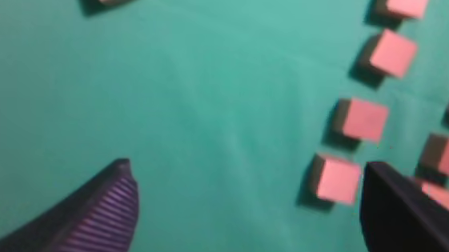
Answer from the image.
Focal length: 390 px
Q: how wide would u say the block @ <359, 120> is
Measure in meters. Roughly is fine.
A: Close to 0.04 meters.
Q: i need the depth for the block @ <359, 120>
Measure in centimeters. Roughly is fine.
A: The camera is 31 centimeters from the block @ <359, 120>.
